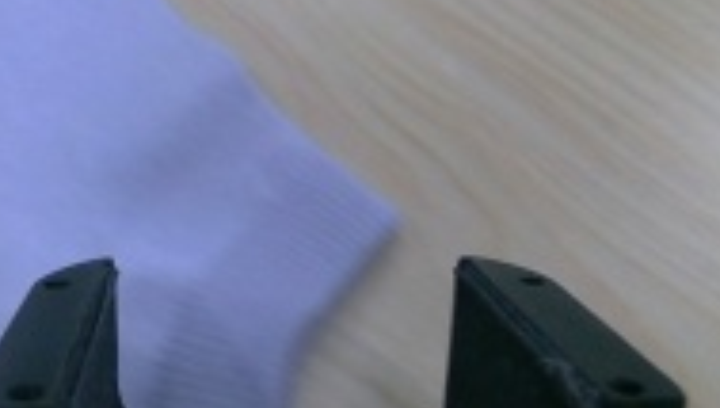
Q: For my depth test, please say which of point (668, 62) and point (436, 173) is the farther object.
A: point (668, 62)
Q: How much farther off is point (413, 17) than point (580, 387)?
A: 9.0cm
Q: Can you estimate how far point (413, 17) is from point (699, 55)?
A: 5.5cm
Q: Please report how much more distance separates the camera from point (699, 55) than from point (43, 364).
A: 10.3cm
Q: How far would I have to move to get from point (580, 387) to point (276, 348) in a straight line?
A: 5.6cm
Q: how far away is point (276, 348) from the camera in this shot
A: 11.9cm
